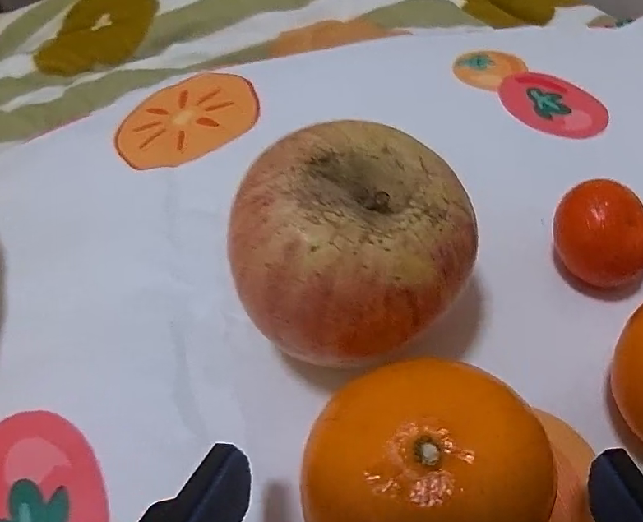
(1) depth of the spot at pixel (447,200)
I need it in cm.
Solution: around 13.1 centimetres
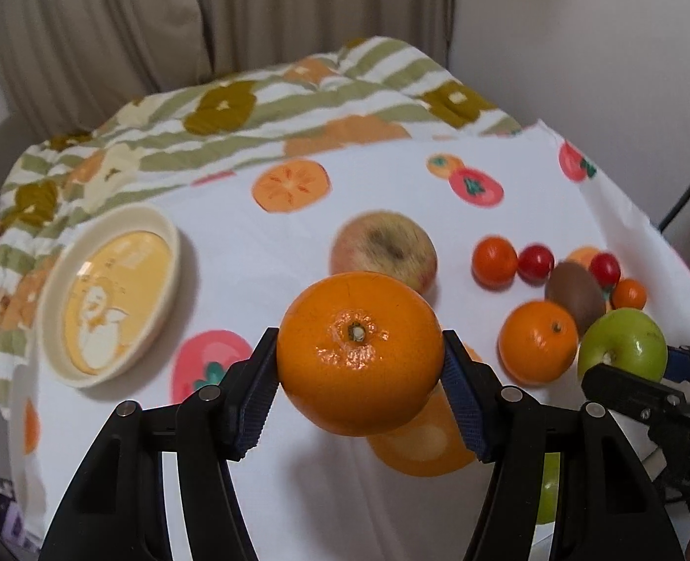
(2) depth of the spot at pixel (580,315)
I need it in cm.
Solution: around 17.1 centimetres
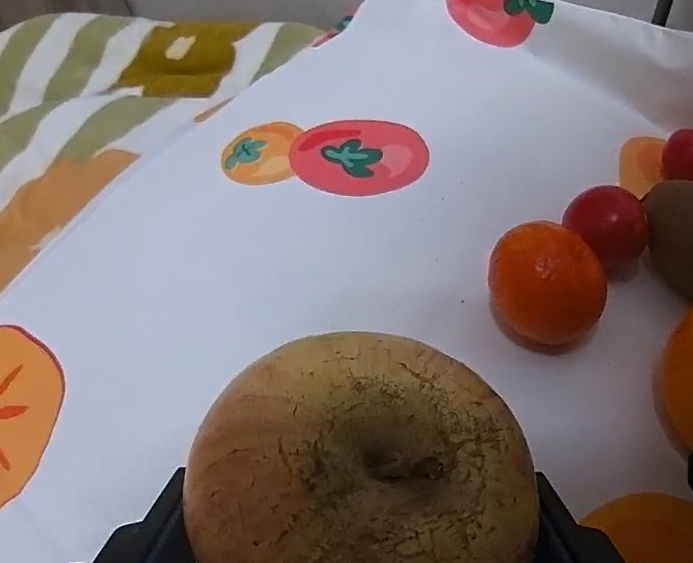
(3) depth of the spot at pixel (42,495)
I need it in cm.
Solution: around 13.5 centimetres
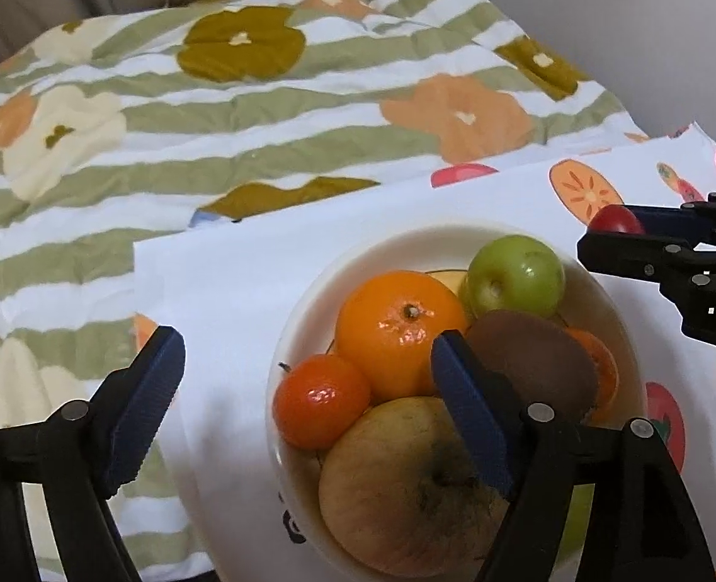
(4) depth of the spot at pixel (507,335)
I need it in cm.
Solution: around 14.2 centimetres
